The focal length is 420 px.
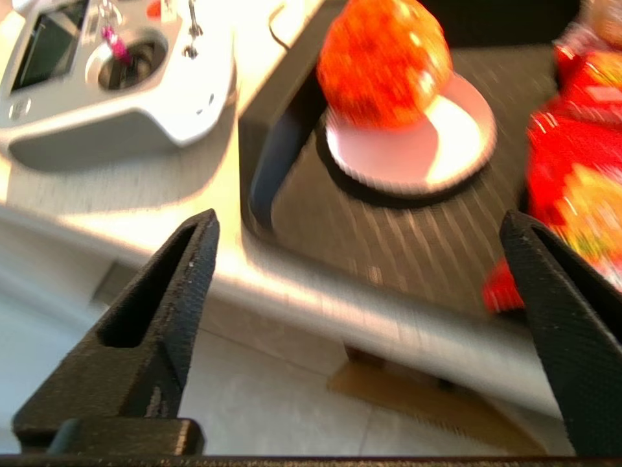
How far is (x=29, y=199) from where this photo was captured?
30.2cm

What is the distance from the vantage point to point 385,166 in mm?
258

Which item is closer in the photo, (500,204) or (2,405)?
(500,204)

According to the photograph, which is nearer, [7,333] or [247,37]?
[247,37]

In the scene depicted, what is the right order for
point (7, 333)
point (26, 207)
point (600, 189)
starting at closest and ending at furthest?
point (600, 189), point (26, 207), point (7, 333)

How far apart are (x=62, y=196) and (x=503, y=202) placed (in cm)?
29.7

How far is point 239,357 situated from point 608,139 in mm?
957

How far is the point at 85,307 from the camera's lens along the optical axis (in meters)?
1.075

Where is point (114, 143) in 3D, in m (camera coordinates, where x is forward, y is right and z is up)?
(0.270, -0.125, 0.057)

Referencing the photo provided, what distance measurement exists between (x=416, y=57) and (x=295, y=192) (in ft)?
0.344

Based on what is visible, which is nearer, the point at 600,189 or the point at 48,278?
the point at 600,189

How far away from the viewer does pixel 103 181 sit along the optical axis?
30.1 centimetres

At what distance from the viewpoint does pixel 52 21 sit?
12.31 inches

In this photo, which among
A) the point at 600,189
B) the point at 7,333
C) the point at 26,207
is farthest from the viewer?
the point at 7,333

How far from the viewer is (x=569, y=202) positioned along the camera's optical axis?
0.661 feet

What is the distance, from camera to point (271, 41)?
13.91 inches

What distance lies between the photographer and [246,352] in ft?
3.416

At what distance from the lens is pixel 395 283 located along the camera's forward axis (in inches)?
9.30

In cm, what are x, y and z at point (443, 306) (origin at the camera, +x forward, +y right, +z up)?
(22.1, 7.1, -3.9)

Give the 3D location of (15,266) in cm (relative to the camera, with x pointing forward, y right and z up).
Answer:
(84.2, -58.5, -6.6)

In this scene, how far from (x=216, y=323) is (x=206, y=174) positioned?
85.2 cm

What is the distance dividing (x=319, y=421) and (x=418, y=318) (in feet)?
2.663

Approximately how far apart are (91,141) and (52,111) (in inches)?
1.07
